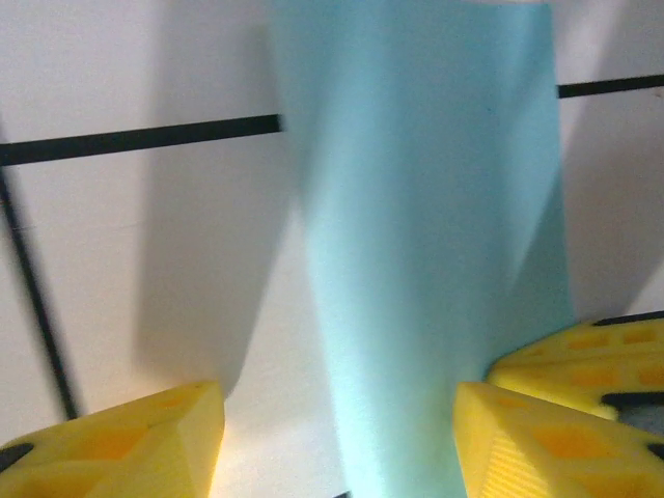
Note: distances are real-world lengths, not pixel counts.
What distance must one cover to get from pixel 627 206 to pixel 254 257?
127mm

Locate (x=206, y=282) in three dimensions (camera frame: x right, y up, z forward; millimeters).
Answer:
(-28, -7, 92)

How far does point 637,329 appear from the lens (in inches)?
4.51

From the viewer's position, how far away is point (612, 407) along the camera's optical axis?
0.282 feet

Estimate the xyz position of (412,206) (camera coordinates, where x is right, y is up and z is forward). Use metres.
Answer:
(0.022, 0.012, 0.108)

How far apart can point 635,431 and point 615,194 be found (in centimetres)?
9.4

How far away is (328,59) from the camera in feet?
0.312

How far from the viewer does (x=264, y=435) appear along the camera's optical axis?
0.102m

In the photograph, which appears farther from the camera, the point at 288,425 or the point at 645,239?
the point at 645,239

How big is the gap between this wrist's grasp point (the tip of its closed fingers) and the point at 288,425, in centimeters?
1.8

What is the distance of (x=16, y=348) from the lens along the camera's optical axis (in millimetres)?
80

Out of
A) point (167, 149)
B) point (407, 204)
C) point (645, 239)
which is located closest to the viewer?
point (167, 149)

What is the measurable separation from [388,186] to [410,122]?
1.7 centimetres

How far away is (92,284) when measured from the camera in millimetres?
84

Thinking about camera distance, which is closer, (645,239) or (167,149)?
(167,149)

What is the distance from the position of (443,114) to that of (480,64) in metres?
0.018

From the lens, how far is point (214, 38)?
0.086 metres

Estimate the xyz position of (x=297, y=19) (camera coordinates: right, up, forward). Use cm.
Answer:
(-0.7, 5.2, 9.2)

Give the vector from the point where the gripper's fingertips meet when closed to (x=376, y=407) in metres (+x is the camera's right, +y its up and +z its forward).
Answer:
(0.011, -0.009, 0.019)

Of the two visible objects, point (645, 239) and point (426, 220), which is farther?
point (645, 239)

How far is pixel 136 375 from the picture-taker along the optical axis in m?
0.089

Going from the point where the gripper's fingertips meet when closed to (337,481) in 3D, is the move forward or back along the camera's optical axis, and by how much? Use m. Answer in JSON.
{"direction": "forward", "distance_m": 0.017}

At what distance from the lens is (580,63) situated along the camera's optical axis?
0.403 ft

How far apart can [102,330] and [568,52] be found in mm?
145

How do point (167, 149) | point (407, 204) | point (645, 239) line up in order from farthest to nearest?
point (645, 239) → point (407, 204) → point (167, 149)

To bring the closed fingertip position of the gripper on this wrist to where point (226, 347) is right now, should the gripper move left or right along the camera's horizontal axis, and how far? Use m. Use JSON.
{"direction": "left", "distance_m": 0.025}

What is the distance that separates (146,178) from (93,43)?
2.7cm
